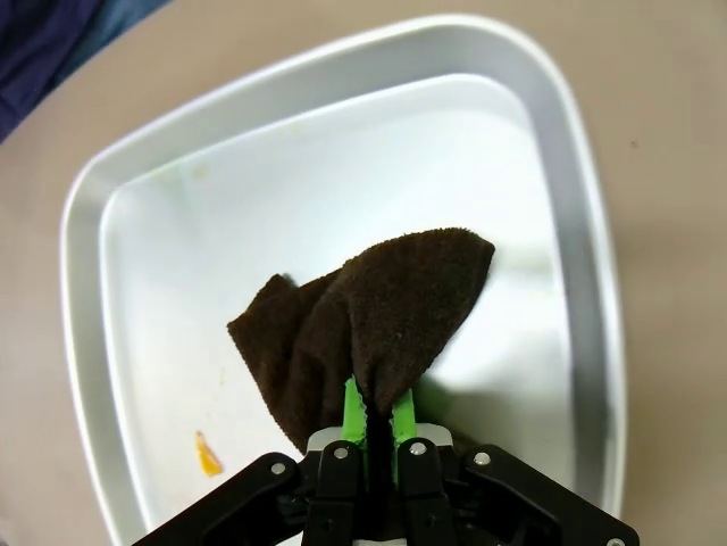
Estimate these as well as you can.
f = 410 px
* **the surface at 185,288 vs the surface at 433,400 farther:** the surface at 185,288
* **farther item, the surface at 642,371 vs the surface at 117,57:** the surface at 117,57
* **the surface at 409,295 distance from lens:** 140mm
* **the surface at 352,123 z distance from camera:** 180mm
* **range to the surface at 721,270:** 124mm
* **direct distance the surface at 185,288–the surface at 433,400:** 143mm
